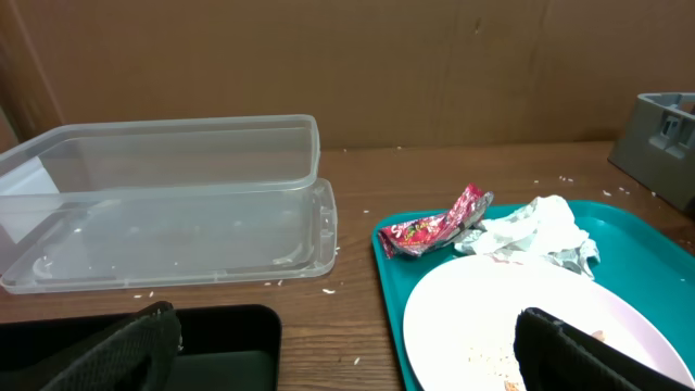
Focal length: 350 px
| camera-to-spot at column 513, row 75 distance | 56.9 cm |
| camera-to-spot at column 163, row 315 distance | 8.8 cm |
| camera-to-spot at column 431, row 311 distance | 28.8 cm |
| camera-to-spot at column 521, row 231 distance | 34.3 cm |
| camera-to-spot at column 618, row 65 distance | 57.2 cm |
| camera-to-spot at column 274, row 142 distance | 43.5 cm |
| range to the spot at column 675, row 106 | 52.1 cm |
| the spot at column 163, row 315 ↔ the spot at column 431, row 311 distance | 23.9 cm |
